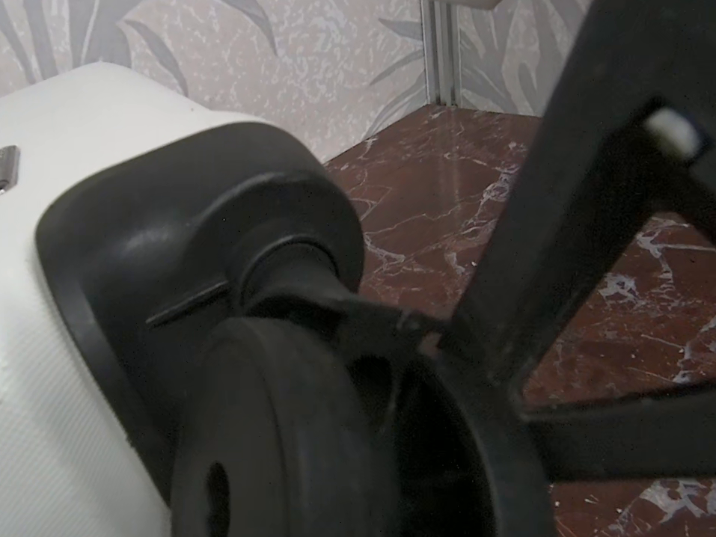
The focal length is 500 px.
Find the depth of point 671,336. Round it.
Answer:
35 cm, roughly.
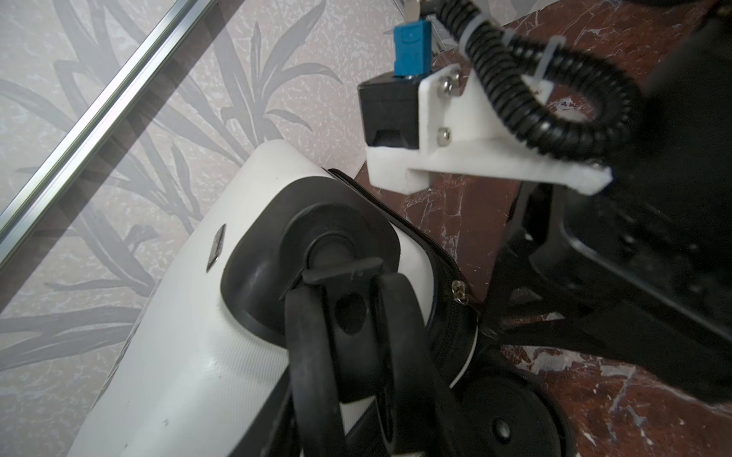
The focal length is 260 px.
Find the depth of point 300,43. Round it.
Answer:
53 cm, roughly.
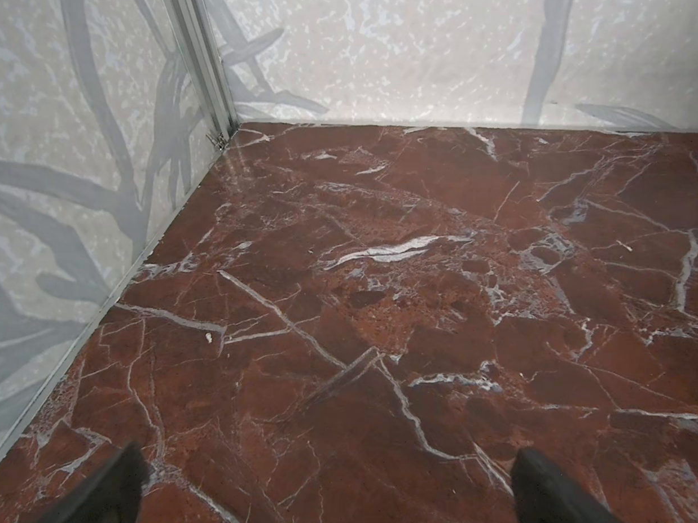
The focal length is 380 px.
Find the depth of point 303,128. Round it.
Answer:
46 cm, roughly.
